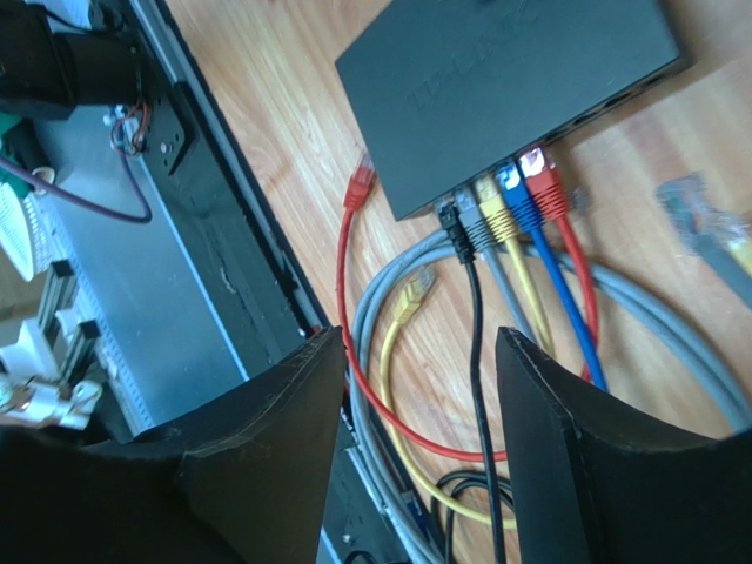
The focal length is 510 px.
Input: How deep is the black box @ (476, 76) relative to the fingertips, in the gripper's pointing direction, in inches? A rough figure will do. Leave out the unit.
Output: 5
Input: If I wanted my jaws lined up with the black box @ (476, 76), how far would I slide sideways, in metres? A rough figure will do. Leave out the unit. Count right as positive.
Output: 0.03
